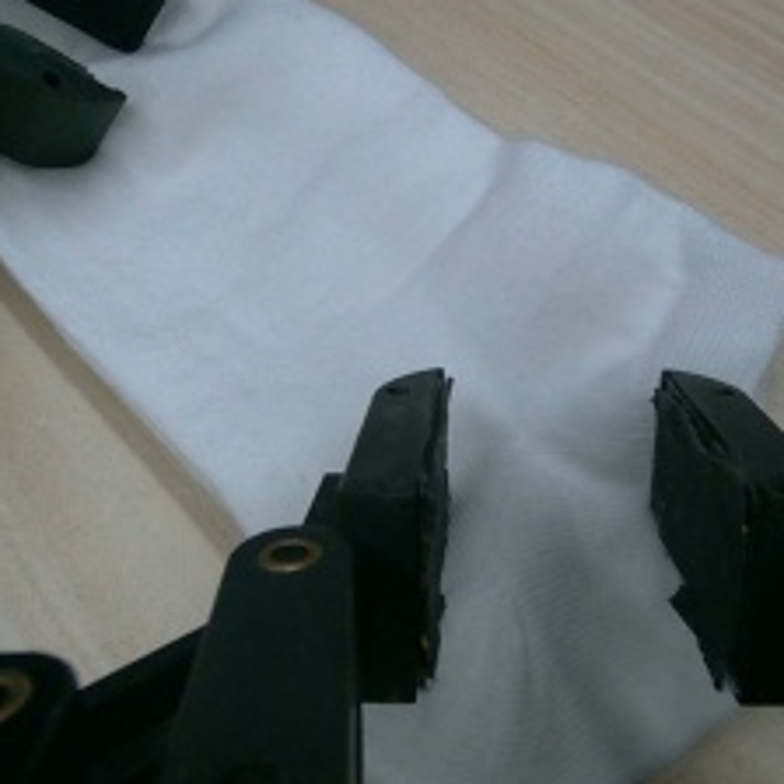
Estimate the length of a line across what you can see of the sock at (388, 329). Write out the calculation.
Physical span ~ 7.8 cm
Edge pixels: (191, 467), (619, 169)
Apparent span = sqrt((619 - 191)**2 + (467 - 169)**2) = 522 px
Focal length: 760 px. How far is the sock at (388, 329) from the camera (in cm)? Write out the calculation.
Distance from the camera = focal length * physical span / apparent span = 760 * 7.8 / 522 = 11.4 cm
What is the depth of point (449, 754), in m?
0.081
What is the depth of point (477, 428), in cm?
9.8
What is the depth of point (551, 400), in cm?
9.8
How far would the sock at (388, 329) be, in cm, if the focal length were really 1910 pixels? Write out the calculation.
Distance from the camera = focal length * physical span / apparent span = 1910 * 7.8 / 522 = 28.5 cm
